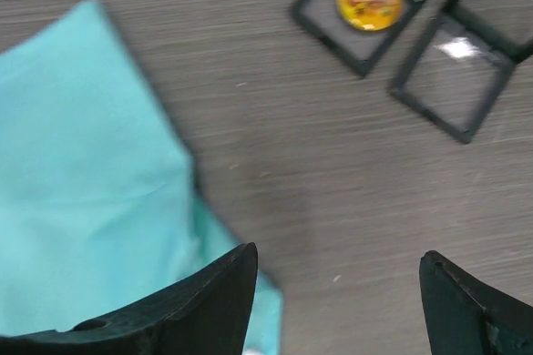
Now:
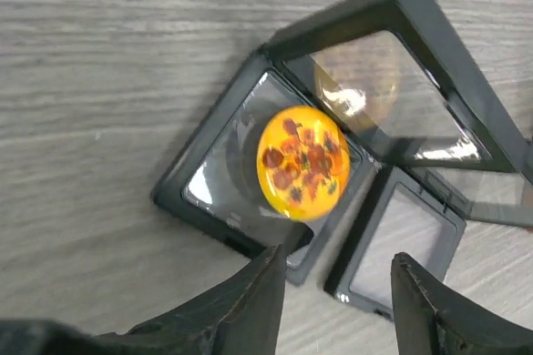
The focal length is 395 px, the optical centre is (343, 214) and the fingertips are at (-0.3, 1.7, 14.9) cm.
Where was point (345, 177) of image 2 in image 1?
[398, 8]
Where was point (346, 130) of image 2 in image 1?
out of view
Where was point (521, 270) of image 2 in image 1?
out of view
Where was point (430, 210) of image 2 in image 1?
[476, 47]
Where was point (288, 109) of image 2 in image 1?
out of view
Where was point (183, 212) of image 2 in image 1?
[302, 20]
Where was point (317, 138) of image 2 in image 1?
out of view
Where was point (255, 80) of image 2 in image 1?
out of view
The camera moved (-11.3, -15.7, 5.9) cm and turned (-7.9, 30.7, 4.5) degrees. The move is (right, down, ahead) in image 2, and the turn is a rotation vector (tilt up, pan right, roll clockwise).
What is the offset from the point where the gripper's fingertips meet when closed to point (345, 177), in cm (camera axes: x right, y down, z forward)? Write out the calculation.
Same point in image 1: (398, 8)
Lens distortion: small
With the camera's turn undone = (398, 8) rotated by (7.9, -30.7, -4.5) degrees = (149, -87)
Disparity in y = -87 - 177 = -264 px
Pixels from centre = -87 - 214 = -301 px
Depth = (focal length × move down - pixels from centre × move ahead) / disparity = (395 × (-15.7) - (-301) × 5.9) / (-264) = (-6201.5 - (-1775.9)) / (-264) = -4425.6 / (-264) = 16.8 cm
Right of the camera = (x - centre x) × depth / focal length = (345 - 343) × 16.8 / 395 = 0.1 cm
Down from the camera = (y - centre y) × depth / focal length = (177 - 214) × 16.8 / 395 = -1.6 cm
From the fingertips = (right, down, depth) - fingertips = (0.1, -1.6, 16.8) - (-0.3, 1.7, 14.9) = (0.4, -3.3, 1.9) cm
Between the fingers? no
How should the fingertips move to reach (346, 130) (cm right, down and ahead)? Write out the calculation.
Same point in image 1: out of view, so can't triangulate
Depth ≈ 16.9 cm
Right of the camera = (x - centre x) × depth / focal length = (346 - 343) × 16.9 / 395 = 0.1 cm
Down from the camera = (y - centre y) × depth / focal length = (130 - 214) × 16.9 / 395 = -3.6 cm
From the fingertips = (right, down, depth) - fingertips = (0.1, -3.6, 16.9) - (-0.3, 1.7, 14.9) = (0.4, -5.3, 2.0) cm
Between the fingers? no
